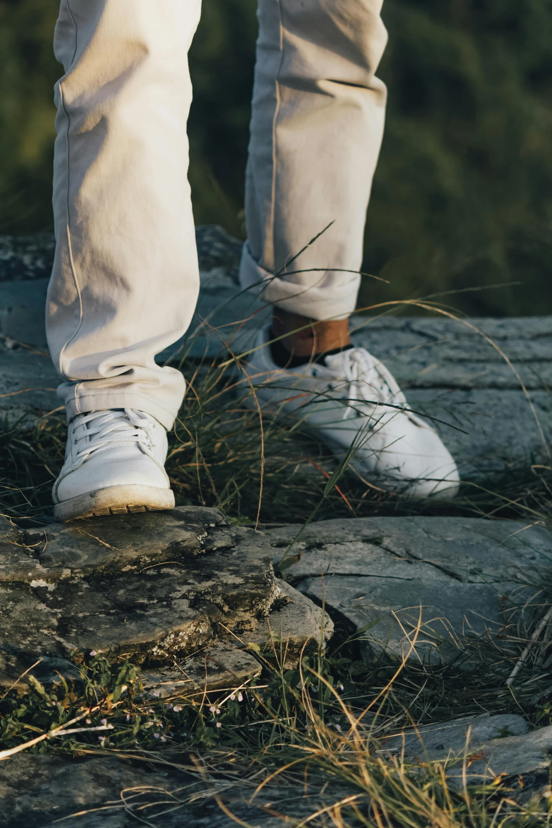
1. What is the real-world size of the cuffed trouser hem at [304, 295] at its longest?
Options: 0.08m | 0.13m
0.13m
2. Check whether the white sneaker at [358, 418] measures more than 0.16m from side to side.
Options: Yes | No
No
